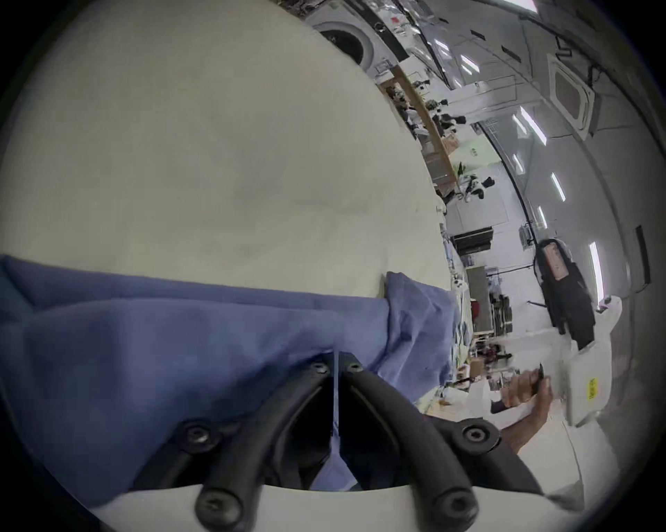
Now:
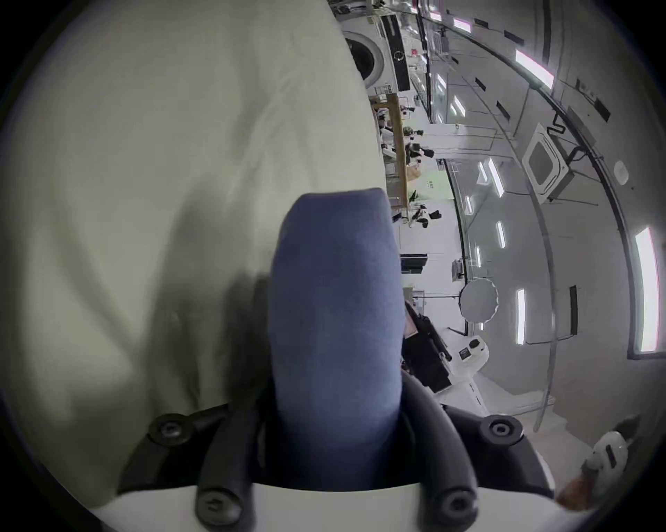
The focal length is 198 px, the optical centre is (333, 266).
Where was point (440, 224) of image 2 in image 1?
[495, 191]
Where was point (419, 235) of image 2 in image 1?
[479, 208]
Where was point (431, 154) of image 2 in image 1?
[463, 120]
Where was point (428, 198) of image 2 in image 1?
[476, 166]
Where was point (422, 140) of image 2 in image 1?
[449, 109]
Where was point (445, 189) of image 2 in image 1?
[490, 153]
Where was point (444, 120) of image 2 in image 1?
[463, 83]
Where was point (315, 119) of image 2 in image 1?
[258, 102]
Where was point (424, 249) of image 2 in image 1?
[487, 222]
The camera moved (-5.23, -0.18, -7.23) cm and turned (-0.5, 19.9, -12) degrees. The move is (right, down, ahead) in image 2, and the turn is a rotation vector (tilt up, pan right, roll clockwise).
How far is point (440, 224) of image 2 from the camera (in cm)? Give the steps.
Match in image 1: (495, 191)
Lens distortion: too large to triangulate
Depth by eye ≈ 564.0 cm
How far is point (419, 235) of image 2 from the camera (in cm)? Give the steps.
Match in image 1: (479, 208)
Lens distortion: too large to triangulate
Depth by eye ≈ 541.9 cm
